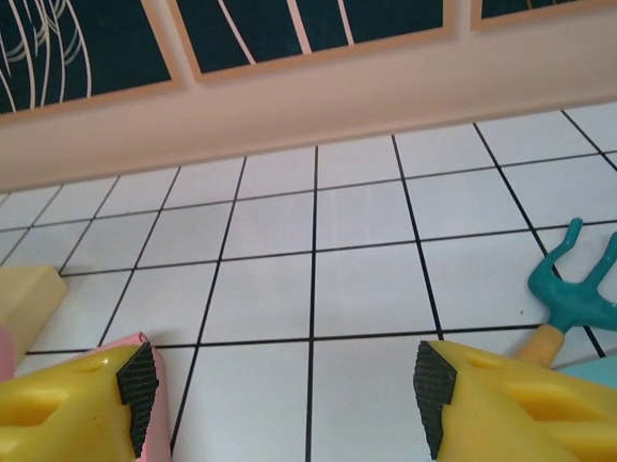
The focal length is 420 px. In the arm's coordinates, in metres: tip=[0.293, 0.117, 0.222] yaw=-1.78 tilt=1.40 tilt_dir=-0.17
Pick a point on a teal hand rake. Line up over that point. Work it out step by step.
Teal hand rake: pixel (574, 291)
Going straight down, the gripper lands: below the image
Offset right in the image ≈ 0.179 m
Offset up in the image ≈ 0.161 m
Image right, in the arm's axes = (cos(yaw), sin(yaw)) = (cos(-1.78), sin(-1.78)) = (-0.208, -0.978)
Image up, in the arm's axes = (-sin(yaw), cos(yaw)) = (0.978, -0.208)
Move = offset right × image right + offset up × image up = 0.179 × (-0.208, -0.978) + 0.161 × (0.978, -0.208) = (0.120, -0.209) m
New position = tip + move = (0.293, 0.117) + (0.120, -0.209) = (0.413, -0.092) m
Length of the move = √(0.120² + (-0.209)²) = 0.241 m
Lined up before the move (within 0.02 m)? 0.241 ≥ 0.02, so no
